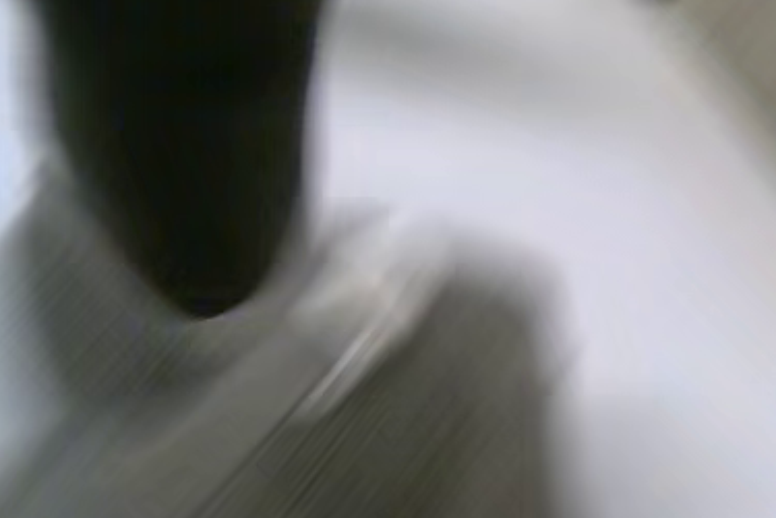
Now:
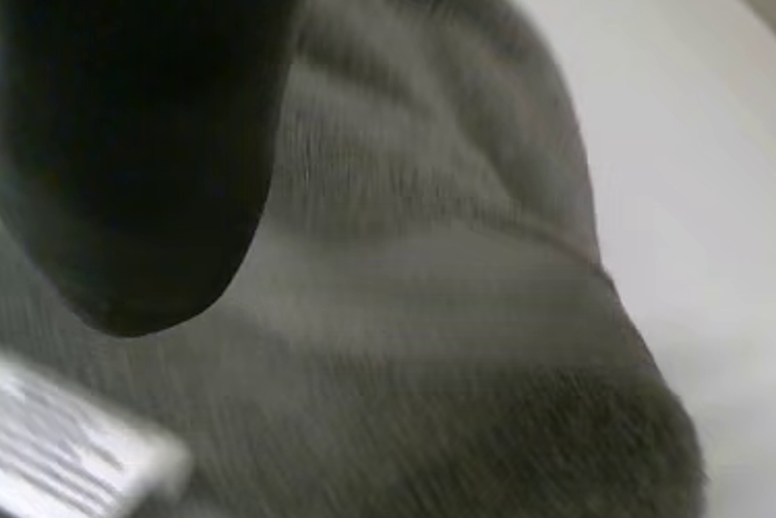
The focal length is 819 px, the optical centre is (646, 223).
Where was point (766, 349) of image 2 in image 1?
out of view
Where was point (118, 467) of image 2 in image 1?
out of view
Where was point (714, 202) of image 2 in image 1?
out of view
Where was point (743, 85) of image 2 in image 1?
out of view
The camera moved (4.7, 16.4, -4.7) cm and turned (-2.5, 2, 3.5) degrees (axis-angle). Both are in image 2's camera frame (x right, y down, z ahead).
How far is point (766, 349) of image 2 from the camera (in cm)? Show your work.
Match in image 1: out of view, so can't triangulate
Depth ≈ 39.8 cm
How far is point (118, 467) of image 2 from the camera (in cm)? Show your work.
Match in image 1: out of view, so can't triangulate
Depth ≈ 15.8 cm
